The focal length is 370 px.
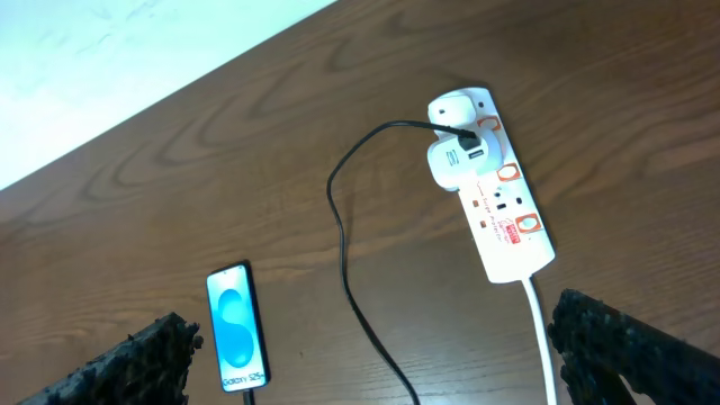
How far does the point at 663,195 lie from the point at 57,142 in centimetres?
89.6

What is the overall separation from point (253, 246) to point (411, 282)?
224mm

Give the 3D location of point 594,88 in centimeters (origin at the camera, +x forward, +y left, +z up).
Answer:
(36.6, -24.1, 11.4)

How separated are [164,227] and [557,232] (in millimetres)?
545

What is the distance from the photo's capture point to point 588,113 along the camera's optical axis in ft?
1.198

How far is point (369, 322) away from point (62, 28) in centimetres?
51.9

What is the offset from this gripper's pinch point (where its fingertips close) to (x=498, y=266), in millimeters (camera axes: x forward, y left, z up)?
(258, -138, -29)

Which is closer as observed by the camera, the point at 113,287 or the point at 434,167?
the point at 434,167

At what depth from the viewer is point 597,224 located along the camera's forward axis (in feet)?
1.138

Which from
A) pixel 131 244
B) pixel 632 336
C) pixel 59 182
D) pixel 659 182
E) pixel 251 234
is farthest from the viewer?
pixel 59 182

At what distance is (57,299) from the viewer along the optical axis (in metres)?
0.655

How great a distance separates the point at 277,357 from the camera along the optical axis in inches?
18.18

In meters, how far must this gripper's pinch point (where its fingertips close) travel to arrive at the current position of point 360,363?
0.357

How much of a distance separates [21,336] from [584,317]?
0.934 m

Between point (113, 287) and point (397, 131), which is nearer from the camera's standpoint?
point (397, 131)

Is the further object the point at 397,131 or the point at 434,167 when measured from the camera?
the point at 397,131

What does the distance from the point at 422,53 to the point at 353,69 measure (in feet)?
0.300

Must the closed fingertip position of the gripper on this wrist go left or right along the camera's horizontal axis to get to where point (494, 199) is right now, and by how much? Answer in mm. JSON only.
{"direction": "right", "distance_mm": 137}

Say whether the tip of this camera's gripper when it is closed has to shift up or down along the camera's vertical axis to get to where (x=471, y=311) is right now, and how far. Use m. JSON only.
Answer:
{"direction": "down", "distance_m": 0.080}

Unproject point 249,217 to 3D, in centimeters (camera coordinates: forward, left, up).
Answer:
(51.1, 15.0, -2.4)

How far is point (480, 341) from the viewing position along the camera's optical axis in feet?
1.220

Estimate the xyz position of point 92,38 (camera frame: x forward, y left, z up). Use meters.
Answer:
(0.470, 0.343, 0.211)

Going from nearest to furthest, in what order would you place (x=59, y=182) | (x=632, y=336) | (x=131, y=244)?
(x=632, y=336) → (x=131, y=244) → (x=59, y=182)

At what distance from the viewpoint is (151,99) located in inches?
24.20

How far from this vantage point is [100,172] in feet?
2.155

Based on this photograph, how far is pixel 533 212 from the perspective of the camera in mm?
352

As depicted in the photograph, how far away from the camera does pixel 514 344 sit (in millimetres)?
359
